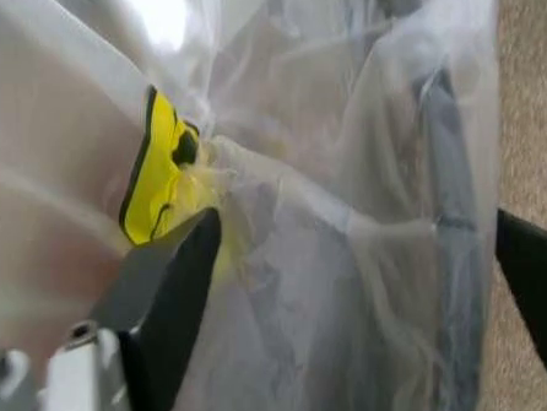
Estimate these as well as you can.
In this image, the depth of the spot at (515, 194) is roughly 324 mm.
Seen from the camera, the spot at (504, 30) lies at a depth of 357 mm.
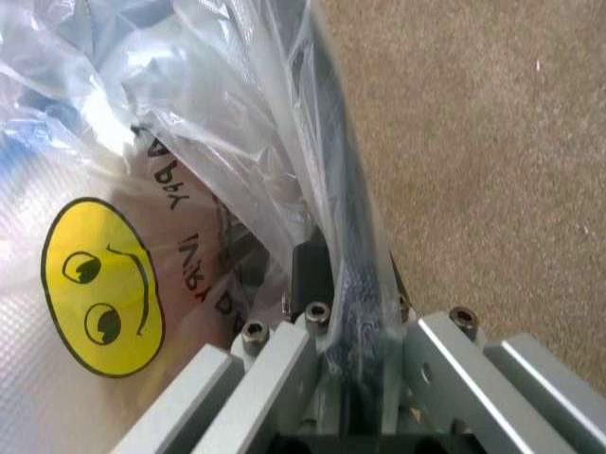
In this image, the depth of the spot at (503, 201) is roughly 308 mm.
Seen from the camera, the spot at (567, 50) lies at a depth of 293 mm.
